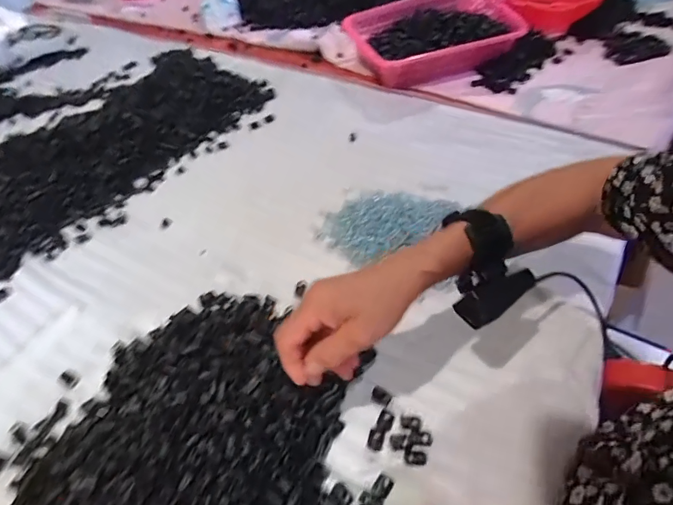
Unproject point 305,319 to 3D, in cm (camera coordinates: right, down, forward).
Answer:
(-2.3, 5.0, 32.5)

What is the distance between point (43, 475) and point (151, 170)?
1.538 ft

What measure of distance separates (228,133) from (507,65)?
0.56m

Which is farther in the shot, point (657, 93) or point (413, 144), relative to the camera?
point (657, 93)

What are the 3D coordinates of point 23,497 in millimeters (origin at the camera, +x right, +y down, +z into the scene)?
(-292, 228, 394)

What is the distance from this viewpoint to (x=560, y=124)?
737mm

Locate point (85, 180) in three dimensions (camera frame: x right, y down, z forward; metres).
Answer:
(-0.395, -0.113, 0.662)

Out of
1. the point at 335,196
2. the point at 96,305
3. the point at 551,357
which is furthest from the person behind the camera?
the point at 335,196

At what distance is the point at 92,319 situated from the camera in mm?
529

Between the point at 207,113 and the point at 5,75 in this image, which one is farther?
the point at 5,75

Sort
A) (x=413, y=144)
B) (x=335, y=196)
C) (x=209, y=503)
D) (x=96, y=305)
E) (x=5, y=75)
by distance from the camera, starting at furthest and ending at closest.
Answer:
(x=5, y=75)
(x=413, y=144)
(x=335, y=196)
(x=96, y=305)
(x=209, y=503)

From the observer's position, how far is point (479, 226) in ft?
1.18

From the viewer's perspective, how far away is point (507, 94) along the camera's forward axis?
83.2 centimetres

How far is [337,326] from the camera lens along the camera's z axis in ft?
1.08

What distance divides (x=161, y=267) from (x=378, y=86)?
553 mm

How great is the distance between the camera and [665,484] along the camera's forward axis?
0.27 m

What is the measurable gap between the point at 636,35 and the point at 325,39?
2.151 feet

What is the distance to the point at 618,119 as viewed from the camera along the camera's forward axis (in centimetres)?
75.1

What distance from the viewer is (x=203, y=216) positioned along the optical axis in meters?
0.63

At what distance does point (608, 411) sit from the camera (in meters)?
0.48

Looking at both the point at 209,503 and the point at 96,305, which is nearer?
the point at 209,503

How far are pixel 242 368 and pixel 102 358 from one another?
7.43 inches

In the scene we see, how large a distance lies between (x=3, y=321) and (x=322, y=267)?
414 mm
